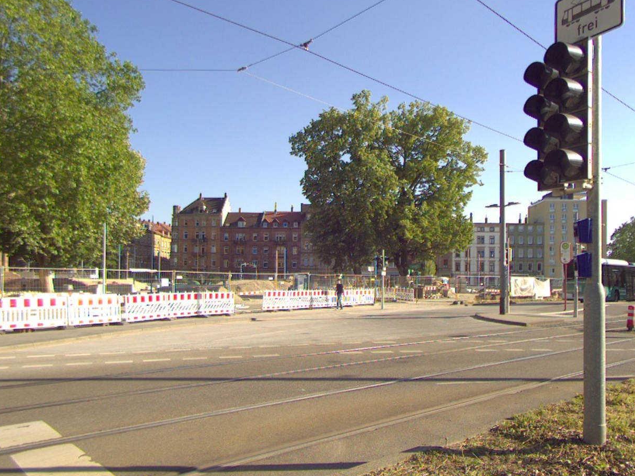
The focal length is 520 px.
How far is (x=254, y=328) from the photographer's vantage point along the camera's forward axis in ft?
50.7

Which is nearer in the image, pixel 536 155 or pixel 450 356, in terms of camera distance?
pixel 536 155

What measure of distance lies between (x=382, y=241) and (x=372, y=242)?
6.08 feet

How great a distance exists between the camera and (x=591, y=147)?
428 centimetres

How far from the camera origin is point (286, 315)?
22.4m

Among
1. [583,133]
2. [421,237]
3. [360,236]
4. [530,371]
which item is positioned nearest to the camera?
[583,133]

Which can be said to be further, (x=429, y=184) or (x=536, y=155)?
(x=429, y=184)

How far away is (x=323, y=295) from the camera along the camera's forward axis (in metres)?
31.5

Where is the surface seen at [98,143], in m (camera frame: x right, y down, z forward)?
(-12.36, -5.12, 29.52)

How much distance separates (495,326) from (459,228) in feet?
129

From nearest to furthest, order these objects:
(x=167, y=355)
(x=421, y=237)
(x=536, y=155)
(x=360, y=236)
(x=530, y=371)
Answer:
(x=536, y=155) → (x=530, y=371) → (x=167, y=355) → (x=360, y=236) → (x=421, y=237)

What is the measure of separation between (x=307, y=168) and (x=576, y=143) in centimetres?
5590

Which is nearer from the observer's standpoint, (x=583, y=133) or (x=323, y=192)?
(x=583, y=133)

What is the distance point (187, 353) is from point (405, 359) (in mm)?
4206

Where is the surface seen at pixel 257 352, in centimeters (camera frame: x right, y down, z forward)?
(-119, 218, 1019)

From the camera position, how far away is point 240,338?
1280cm

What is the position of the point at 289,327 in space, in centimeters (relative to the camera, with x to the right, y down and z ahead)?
(-85, 267, 1584)

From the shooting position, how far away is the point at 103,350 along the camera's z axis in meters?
10.8

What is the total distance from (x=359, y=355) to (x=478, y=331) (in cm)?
618

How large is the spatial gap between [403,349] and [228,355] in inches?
145

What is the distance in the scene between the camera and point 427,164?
5395 centimetres

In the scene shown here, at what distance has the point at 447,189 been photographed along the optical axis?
173 ft

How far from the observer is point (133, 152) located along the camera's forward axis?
41231 millimetres
